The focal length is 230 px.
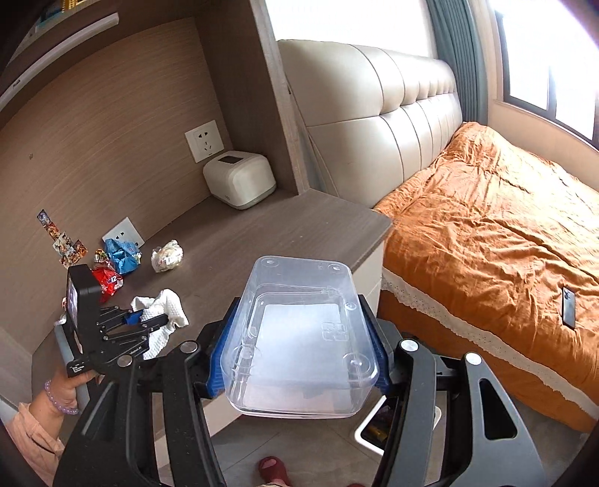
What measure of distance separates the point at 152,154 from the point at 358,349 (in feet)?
1.81

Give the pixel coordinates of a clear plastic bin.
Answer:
(300,337)

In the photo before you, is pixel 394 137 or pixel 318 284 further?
pixel 394 137

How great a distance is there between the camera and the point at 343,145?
1.947 feet

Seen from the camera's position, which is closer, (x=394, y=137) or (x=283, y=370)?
(x=283, y=370)

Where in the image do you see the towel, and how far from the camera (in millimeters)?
(165, 307), 287 millimeters

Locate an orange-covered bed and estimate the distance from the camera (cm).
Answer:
(487, 232), 61.1 cm

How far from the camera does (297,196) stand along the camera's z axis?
47.5 cm

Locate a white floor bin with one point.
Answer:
[378, 423]

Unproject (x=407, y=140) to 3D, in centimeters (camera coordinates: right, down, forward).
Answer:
(41.5, -40.3, 74.2)

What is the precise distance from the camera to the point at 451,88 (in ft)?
3.62

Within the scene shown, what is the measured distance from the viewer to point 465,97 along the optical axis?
124.1 centimetres

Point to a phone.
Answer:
(569, 307)

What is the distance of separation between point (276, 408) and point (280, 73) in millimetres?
442

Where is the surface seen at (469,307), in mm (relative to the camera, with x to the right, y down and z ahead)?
(483, 173, 503)

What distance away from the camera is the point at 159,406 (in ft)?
0.64

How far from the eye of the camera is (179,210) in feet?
1.73

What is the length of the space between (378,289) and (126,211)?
0.62 metres

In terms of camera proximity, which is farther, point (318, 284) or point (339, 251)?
point (339, 251)

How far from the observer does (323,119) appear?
0.56 meters

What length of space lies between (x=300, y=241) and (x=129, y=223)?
16.18 inches

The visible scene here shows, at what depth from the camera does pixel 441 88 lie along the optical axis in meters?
0.97
